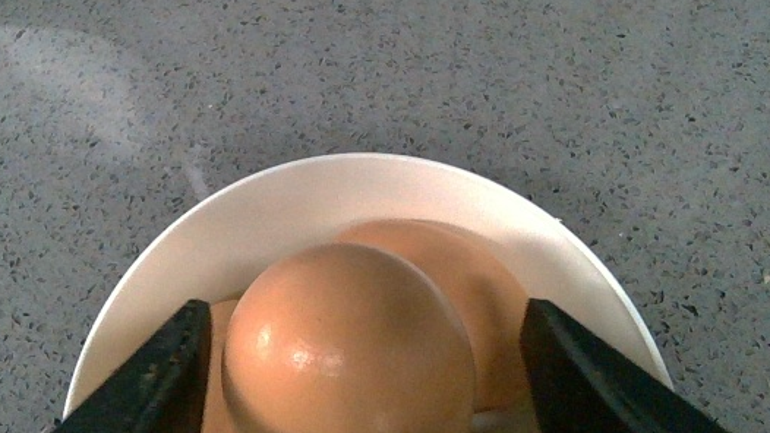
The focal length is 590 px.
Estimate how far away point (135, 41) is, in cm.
24.8
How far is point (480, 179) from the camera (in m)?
0.129
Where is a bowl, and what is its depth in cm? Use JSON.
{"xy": [287, 208], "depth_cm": 14.1}
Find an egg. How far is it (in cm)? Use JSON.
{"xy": [349, 379], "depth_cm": 8.0}
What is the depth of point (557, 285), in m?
0.124
